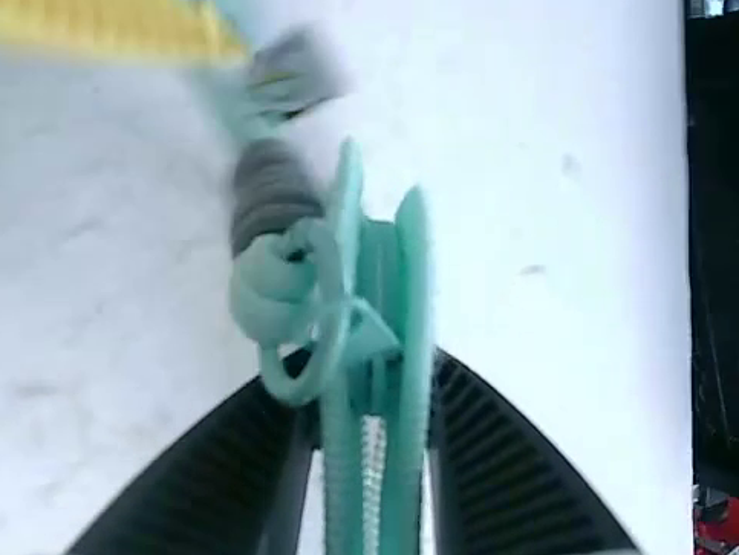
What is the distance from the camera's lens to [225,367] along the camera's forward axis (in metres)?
0.27

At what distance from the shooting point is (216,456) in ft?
0.35

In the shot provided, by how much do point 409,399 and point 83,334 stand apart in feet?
0.52

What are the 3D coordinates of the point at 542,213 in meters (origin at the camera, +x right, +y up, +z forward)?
(0.090, 0.034, 0.357)

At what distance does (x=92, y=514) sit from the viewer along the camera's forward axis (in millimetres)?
247

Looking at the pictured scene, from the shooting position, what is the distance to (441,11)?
12.45 inches

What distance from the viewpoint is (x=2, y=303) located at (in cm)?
22.7

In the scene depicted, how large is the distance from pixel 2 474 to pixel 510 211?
0.796 feet

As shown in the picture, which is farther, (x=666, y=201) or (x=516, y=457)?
(x=666, y=201)

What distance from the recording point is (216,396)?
0.27 metres

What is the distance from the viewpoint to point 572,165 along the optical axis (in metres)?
0.37

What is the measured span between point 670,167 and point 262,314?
356mm

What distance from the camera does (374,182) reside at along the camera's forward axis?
300mm

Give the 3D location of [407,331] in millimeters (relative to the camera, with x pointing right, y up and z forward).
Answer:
(7, -10, 127)

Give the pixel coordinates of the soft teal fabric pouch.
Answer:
(409, 272)

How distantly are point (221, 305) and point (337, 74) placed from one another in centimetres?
10.7

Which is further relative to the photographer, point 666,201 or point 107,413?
point 666,201

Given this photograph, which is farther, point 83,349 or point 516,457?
point 83,349
